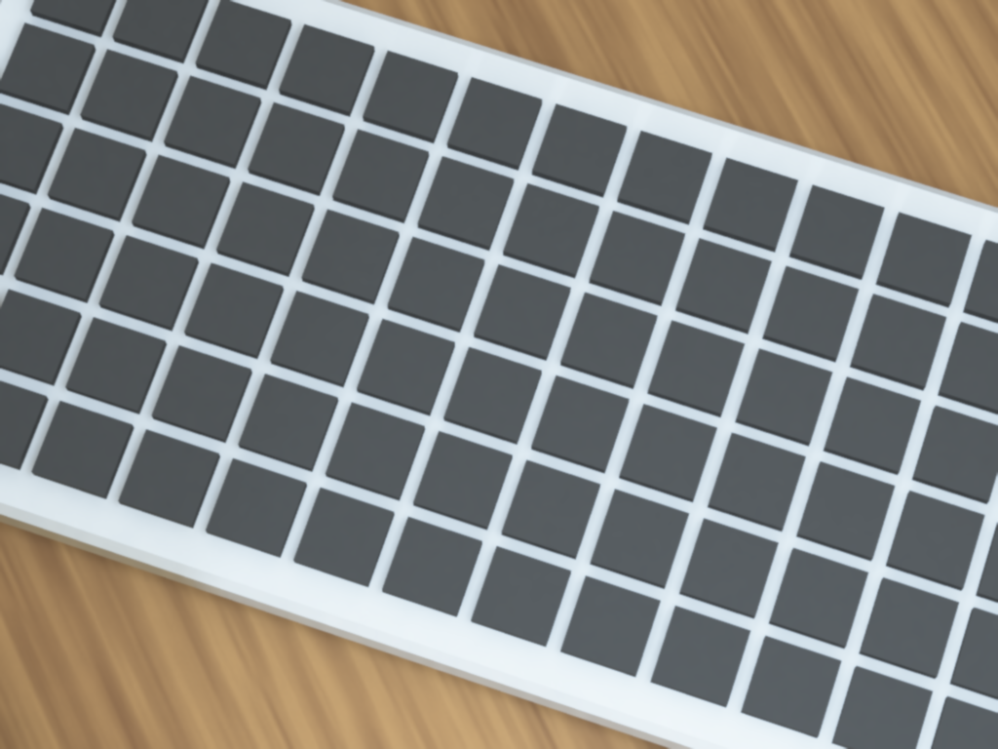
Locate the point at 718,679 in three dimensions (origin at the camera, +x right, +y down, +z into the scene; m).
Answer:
(0.044, 0.061, 0.517)

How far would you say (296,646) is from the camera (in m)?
0.54

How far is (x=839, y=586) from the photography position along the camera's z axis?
522 millimetres

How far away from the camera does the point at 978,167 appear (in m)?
0.56

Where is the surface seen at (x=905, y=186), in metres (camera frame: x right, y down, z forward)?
(0.086, -0.040, 0.549)

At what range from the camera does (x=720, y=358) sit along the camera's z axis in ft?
1.76

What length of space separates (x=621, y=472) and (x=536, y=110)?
0.08m

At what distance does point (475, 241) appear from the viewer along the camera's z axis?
54.2 cm

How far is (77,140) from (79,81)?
1.4 centimetres

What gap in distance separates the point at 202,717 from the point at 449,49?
0.15 metres

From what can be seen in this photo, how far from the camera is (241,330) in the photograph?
1.762 feet

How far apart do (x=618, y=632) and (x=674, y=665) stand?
13mm

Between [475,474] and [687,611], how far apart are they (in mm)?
51

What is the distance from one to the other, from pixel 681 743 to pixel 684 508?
48mm

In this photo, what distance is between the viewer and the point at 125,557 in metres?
0.53

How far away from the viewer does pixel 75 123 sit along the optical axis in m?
0.55

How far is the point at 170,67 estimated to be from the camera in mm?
556

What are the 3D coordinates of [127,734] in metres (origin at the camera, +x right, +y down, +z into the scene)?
(-0.076, 0.074, 0.531)
